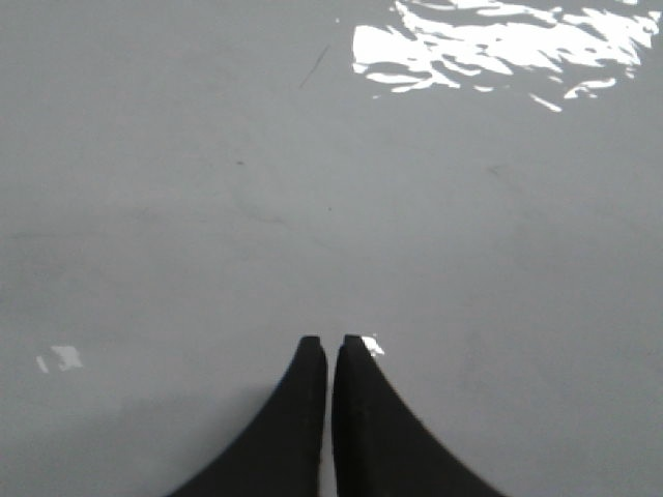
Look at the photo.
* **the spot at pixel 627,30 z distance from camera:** 6.5 inches
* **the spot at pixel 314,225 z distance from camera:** 6.1 inches
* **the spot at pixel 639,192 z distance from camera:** 6.2 inches
